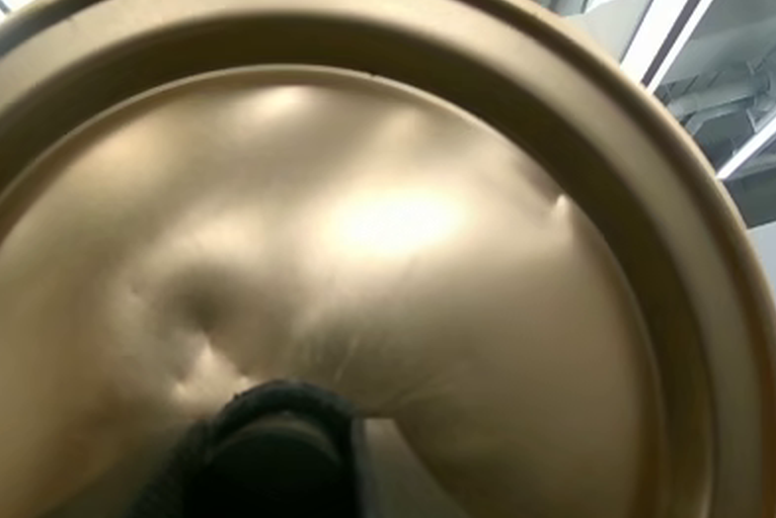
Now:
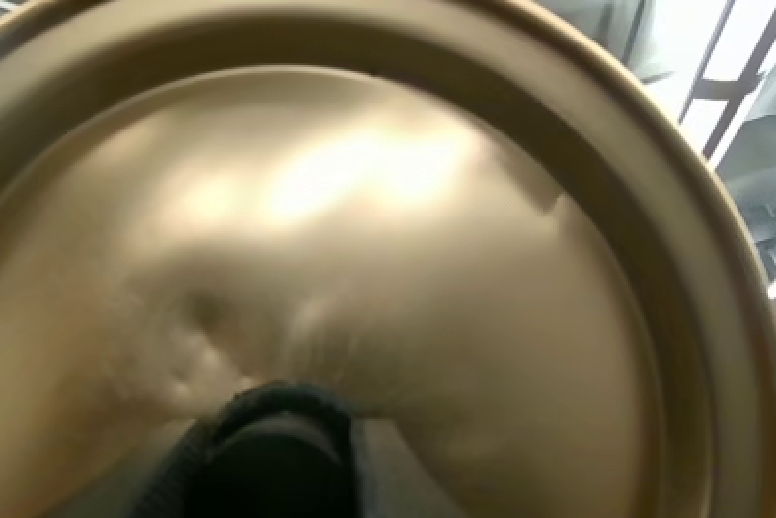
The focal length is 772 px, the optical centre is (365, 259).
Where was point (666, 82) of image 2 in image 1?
out of view
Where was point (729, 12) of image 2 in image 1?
out of view
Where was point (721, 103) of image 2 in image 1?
out of view
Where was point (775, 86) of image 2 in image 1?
out of view
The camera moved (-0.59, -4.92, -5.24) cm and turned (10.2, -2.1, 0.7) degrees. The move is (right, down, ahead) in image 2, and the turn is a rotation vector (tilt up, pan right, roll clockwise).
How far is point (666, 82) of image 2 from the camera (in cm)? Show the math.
Match in image 1: out of view, so can't triangulate
Depth by eye ≈ 207.7 cm
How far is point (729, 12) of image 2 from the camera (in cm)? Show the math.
Match in image 1: out of view, so can't triangulate
Depth by eye ≈ 169.5 cm
